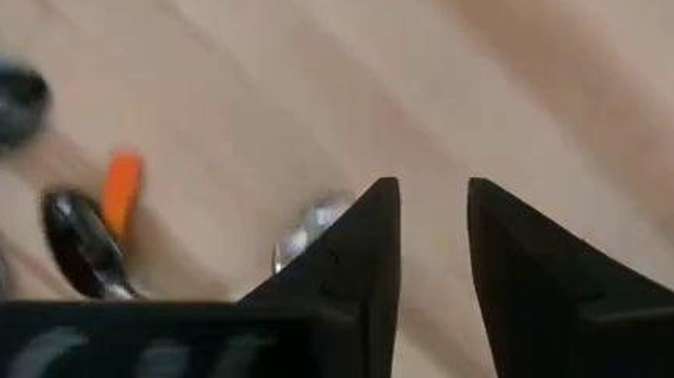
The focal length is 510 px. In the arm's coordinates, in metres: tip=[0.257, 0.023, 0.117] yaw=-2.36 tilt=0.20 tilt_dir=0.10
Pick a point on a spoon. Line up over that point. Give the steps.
Spoon: pixel (83, 243)
Where the gripper would land: (453, 93)
Offset right in the image ≈ -0.188 m
Offset up in the image ≈ -0.083 m
Image right, in the arm's axes = (cos(yaw), sin(yaw)) = (cos(-2.36), sin(-2.36)) = (-0.710, -0.704)
Image up, in the arm's axes = (-sin(yaw), cos(yaw)) = (0.704, -0.710)
Move = offset right × image right + offset up × image up = -0.188 × (-0.710, -0.704) + (-0.083) × (0.704, -0.710) = (0.075, 0.191) m
Goal = tip + move = (0.257, 0.023) + (0.075, 0.191) = (0.332, 0.214) m
Length of the move = √(0.075² + 0.191²) = 0.205 m
Lined up before moving (within 0.02 m)? 0.205 ≥ 0.02, so no
